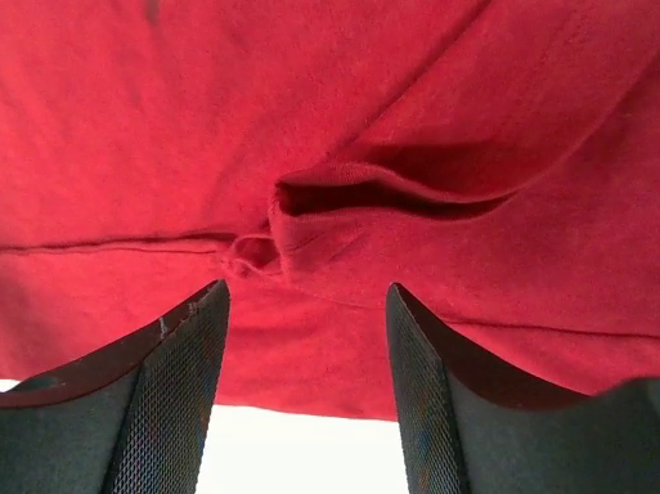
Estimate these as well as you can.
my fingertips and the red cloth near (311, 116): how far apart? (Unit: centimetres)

7.9 centimetres

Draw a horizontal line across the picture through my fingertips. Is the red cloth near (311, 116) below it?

no

